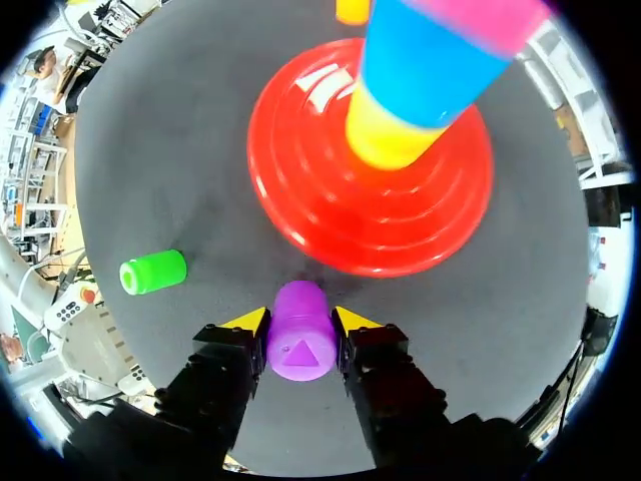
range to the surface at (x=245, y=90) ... 0.138 m
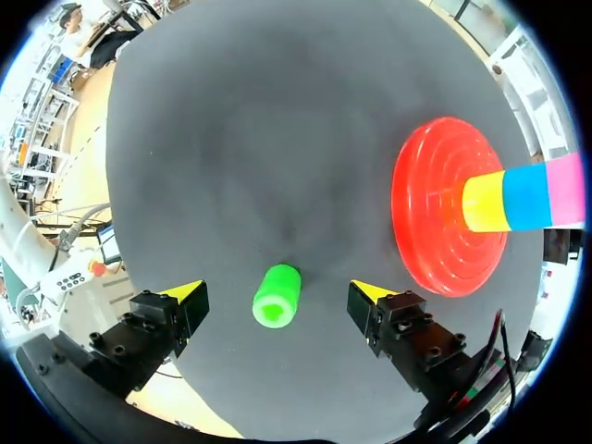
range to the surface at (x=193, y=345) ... 0.150 m
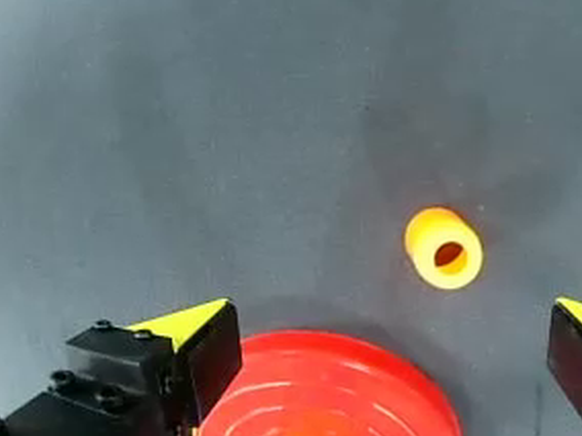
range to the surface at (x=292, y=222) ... 0.229 m
